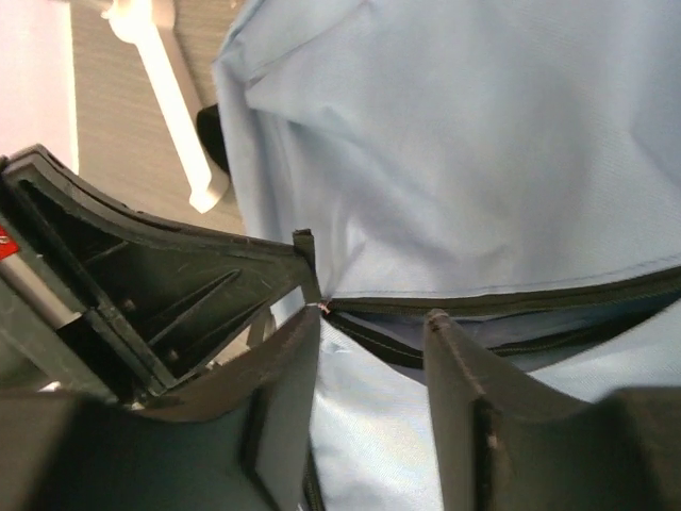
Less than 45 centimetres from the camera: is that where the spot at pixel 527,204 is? yes
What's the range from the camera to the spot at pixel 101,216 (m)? That's 0.165 metres.
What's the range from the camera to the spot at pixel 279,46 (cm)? Roughly 26.6 centimetres from the viewpoint.
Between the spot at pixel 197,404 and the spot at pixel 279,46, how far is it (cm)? Around 24.1 centimetres.
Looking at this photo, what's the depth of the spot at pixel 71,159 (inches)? Its depth is about 22.3 inches.
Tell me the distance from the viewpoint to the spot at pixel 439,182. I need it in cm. About 21.4 centimetres from the camera.
